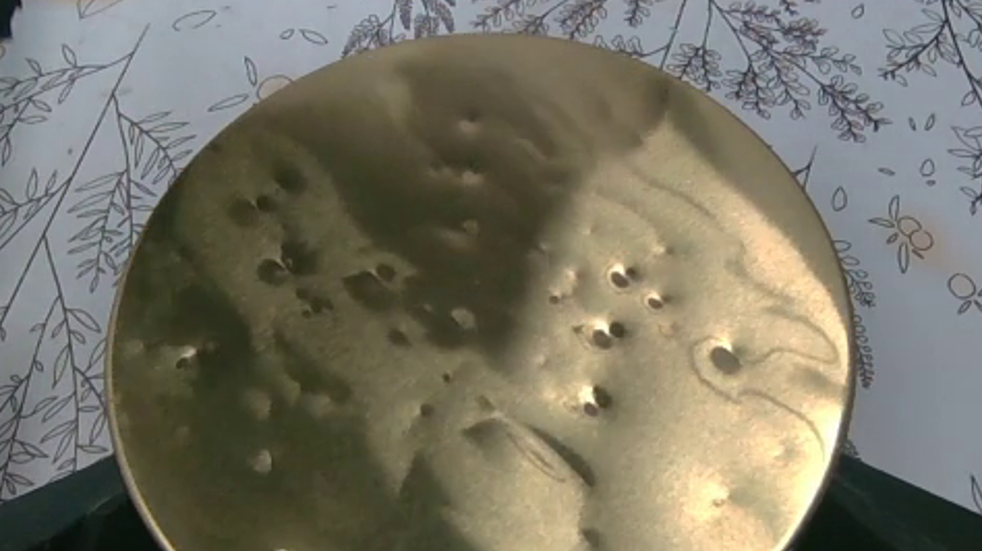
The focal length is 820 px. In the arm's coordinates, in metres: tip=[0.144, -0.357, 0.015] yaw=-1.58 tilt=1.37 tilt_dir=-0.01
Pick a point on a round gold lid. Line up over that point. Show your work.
Round gold lid: at (481, 346)
Spot straight below the gripper: (492, 410)
Gap right in the image ≈ -0.002 m
Gap up in the image ≈ -0.017 m (as if seen from straight overhead; perspective puts the point's pixel above the landing spot)
Image right, in the arm's axes = (cos(yaw), sin(yaw)) = (cos(-1.58), sin(-1.58)) = (-0.009, -1.000)
Image up, in the arm's axes = (-sin(yaw), cos(yaw)) = (1.000, -0.009)
Move = gap right × image right + gap up × image up = -0.002 × (-0.009, -1.000) + (-0.017) × (1.000, -0.009) = (-0.017, 0.002) m
New position = tip + move = (0.144, -0.357) + (-0.017, 0.002) = (0.127, -0.355) m
Length of the move = √((-0.017)² + 0.002²) = 0.017 m
Lined up already (within 0.02 m)? 0.017 < 0.02, so yes
